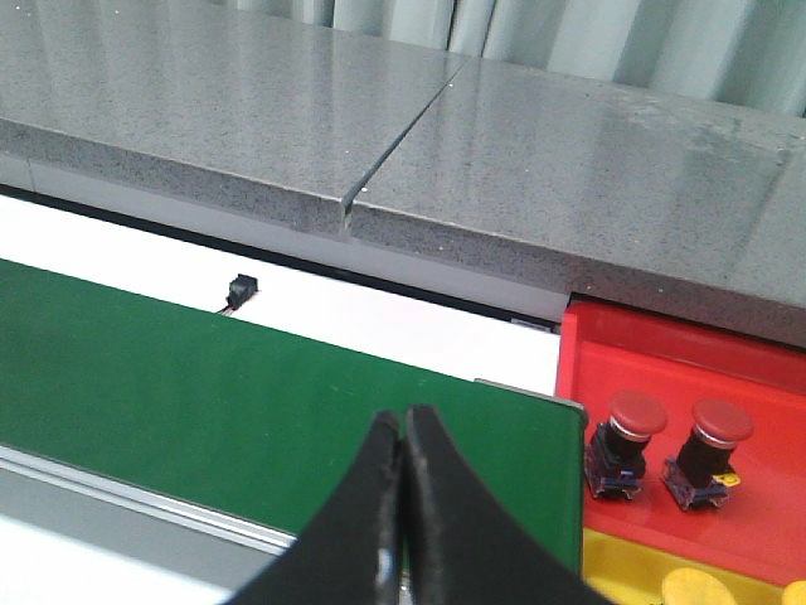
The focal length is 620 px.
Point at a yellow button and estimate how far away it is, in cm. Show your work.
Position in the image: (686, 586)
Opposite edges: (661, 586), (723, 586)
Span in the image = 723 − 661 = 62 px
Physical span ≈ 3.2 cm
Distance = focal length × physical span ÷ span in the image = 620 × 3.2 ÷ 62 = 32.0 cm
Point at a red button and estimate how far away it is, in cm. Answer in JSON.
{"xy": [718, 416], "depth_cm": 41.4}
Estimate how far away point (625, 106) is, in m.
0.94
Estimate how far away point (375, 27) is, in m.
1.14
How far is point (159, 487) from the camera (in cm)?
33.6
